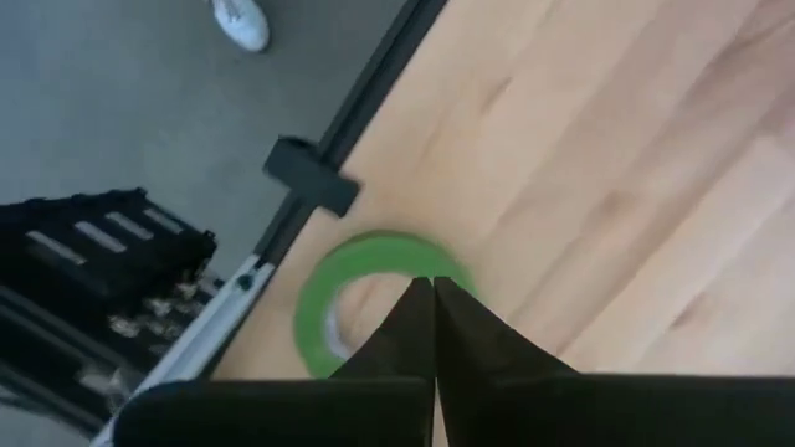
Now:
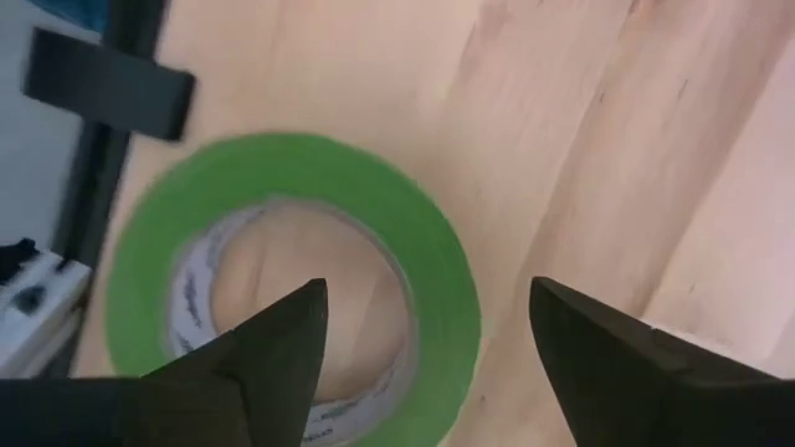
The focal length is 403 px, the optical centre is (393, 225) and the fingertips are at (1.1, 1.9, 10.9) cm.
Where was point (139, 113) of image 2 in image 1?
[327, 199]
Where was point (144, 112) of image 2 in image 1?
[330, 199]
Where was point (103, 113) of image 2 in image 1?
[303, 192]
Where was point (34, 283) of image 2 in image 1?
[245, 273]
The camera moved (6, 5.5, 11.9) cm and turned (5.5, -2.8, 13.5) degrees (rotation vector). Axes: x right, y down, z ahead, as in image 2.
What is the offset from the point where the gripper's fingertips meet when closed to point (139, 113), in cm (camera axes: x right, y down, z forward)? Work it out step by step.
Same point in image 1: (327, 199)
Lens distortion: small
Without the rotation = (327, 199) rotated by (-5.5, 2.8, -13.5) degrees = (347, 251)
Parallax in x = 347 - 139 = 208 px
Pixels from centre = 347 - 393 = -46 px
Depth = (focal length * move right - pixels from centre * move ahead) / parallax = (403 * 6 - (-46) * 11.9) / 208 = (2418 - (-547.4)) / 208 = 2965.4 / 208 = 14.3 cm
Right of the camera = (x - centre x) * depth / focal length = (139 - 393) * 14.3 / 403 = -9.0 cm
Down from the camera = (y - centre y) * depth / focal length = (113 - 225) * 14.3 / 403 = -4.0 cm
From the fingertips = (right, down, depth) - fingertips = (-9.0, -4.0, 14.3) - (1.1, 1.9, 10.9) = (-10.1, -5.9, 3.4) cm
Between the fingers? no
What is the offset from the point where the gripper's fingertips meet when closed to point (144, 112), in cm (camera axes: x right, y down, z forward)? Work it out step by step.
Same point in image 1: (330, 199)
Lens distortion: small
Without the rotation = (330, 199) rotated by (-5.5, 2.8, -13.5) degrees = (350, 250)
Parallax in x = 350 - 144 = 206 px
Pixels from centre = 350 - 393 = -43 px
Depth = (focal length * move right - pixels from centre * move ahead) / parallax = (403 * 6 - (-43) * 11.9) / 206 = (2418 - (-511.7)) / 206 = 2929.7 / 206 = 14.2 cm
Right of the camera = (x - centre x) * depth / focal length = (144 - 393) * 14.2 / 403 = -8.8 cm
Down from the camera = (y - centre y) * depth / focal length = (112 - 225) * 14.2 / 403 = -4.0 cm
From the fingertips = (right, down, depth) - fingertips = (-8.8, -4.0, 14.2) - (1.1, 1.9, 10.9) = (-9.9, -5.9, 3.3) cm
Between the fingers? no
